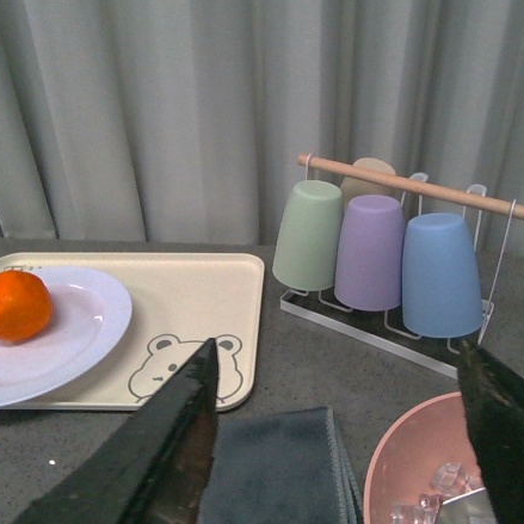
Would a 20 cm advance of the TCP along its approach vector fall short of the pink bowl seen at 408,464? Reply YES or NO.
NO

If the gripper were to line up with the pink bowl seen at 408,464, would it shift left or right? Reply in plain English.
Right.

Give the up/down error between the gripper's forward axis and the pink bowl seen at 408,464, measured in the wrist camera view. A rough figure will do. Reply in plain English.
Jog 24 cm down.

